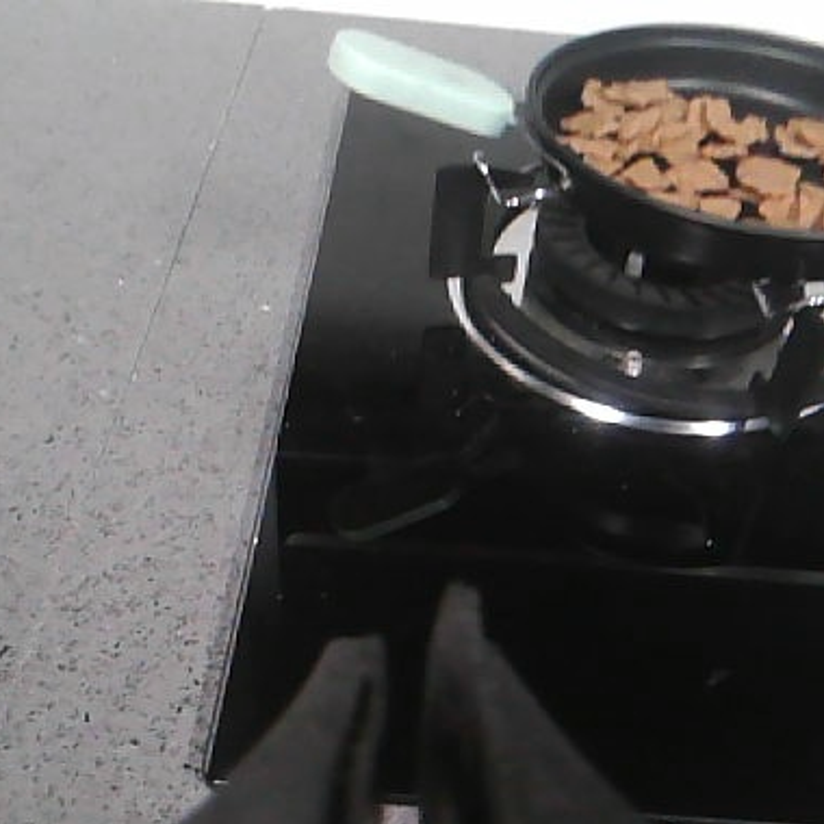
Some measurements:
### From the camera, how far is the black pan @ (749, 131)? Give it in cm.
42.7 centimeters

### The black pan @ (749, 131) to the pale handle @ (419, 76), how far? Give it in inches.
6.1 inches

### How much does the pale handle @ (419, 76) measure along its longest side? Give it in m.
0.065 meters

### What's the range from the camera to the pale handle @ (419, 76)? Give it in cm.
34.5 centimeters

